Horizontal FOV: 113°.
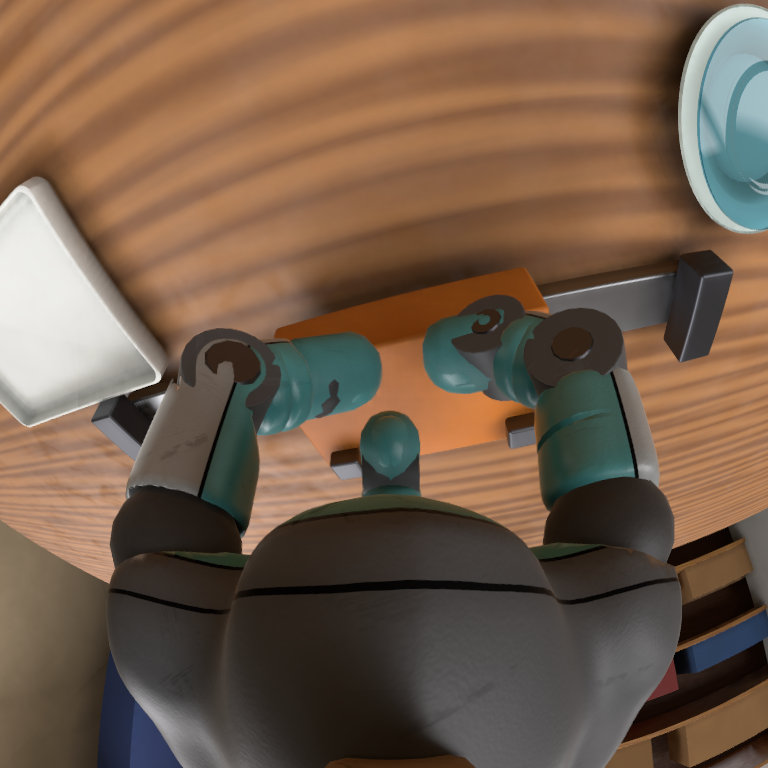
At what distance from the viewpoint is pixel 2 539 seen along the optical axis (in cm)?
185.8

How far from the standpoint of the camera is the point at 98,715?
1941 mm

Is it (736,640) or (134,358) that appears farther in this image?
(736,640)

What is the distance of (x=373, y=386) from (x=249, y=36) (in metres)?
0.139

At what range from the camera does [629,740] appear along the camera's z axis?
1.362 m

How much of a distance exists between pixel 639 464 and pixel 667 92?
0.559 feet

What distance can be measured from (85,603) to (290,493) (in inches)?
153.84

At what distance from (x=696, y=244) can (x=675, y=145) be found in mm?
62

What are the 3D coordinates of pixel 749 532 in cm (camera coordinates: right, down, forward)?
(271.9, 110.5, 183.7)

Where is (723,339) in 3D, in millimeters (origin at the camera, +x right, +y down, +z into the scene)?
(245, -32, 205)

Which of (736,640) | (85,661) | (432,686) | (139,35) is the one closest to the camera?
(432,686)

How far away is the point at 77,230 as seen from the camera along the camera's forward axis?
14.4 centimetres

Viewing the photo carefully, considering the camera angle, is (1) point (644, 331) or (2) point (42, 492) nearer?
(1) point (644, 331)

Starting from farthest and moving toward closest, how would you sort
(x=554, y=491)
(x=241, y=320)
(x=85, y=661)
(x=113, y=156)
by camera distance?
(x=85, y=661) → (x=241, y=320) → (x=113, y=156) → (x=554, y=491)

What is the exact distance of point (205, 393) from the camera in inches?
2.77

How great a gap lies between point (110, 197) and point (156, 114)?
4.9 cm

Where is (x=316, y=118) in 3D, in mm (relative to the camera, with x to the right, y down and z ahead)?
(-26, -103, 126)

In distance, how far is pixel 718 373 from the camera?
23.0 centimetres

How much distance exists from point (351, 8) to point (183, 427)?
5.83 inches

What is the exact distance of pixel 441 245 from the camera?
169mm

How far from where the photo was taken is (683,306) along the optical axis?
0.160 meters

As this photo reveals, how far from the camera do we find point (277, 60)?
4.22 inches

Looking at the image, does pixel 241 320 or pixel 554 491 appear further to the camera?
pixel 241 320
